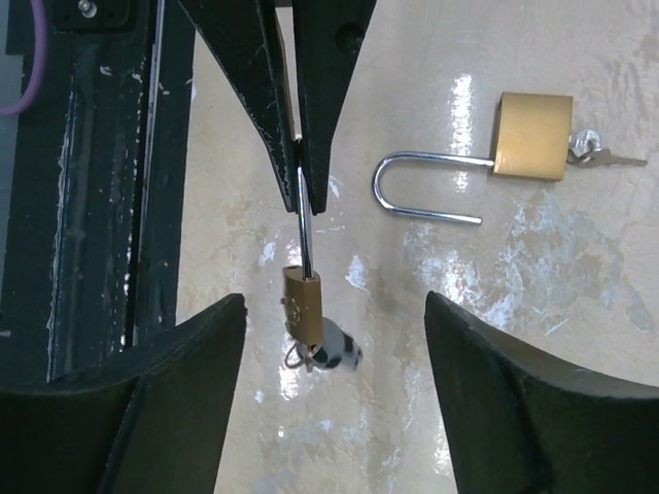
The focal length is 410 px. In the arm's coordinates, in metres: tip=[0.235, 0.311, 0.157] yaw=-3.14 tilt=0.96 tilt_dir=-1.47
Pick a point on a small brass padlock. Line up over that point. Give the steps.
Small brass padlock: at (302, 298)
Going straight down, the gripper lands at: (363, 294)
Error right in the picture ≈ -0.010 m
Error up in the picture ≈ 0.001 m
Picture right, in the arm's axes = (cos(yaw), sin(yaw)) = (cos(-3.14), sin(-3.14)) = (-1.000, -0.002)
Picture up, in the arm's axes = (-sin(yaw), cos(yaw)) = (0.002, -1.000)
Move = error right * picture right + error up * picture up = -0.010 * (-1.000, -0.002) + 0.001 * (0.002, -1.000) = (0.010, -0.001) m
Target = tip + move = (0.235, 0.311) + (0.010, -0.001) = (0.245, 0.310) m
Distance to move = sqrt(0.010^2 + (-0.001)^2) = 0.010 m
Lined up to begin with (within 0.02 m)? 0.010 < 0.02, so yes
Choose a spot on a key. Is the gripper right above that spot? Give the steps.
Key: at (608, 159)
Going straight down, the gripper lands at: (363, 294)
Error right in the picture ≈ 0.164 m
Error up in the picture ≈ 0.091 m
Picture right, in the arm's axes = (cos(yaw), sin(yaw)) = (cos(-3.14), sin(-3.14)) = (-1.000, -0.002)
Picture up, in the arm's axes = (-sin(yaw), cos(yaw)) = (0.002, -1.000)
Move = error right * picture right + error up * picture up = 0.164 * (-1.000, -0.002) + 0.091 * (0.002, -1.000) = (-0.164, -0.091) m
Target = tip + move = (0.235, 0.311) + (-0.164, -0.091) = (0.071, 0.220) m
Distance to move = sqrt((-0.164)^2 + (-0.091)^2) = 0.188 m
Lined up (within 0.02 m)? 0.188 >= 0.02, so no
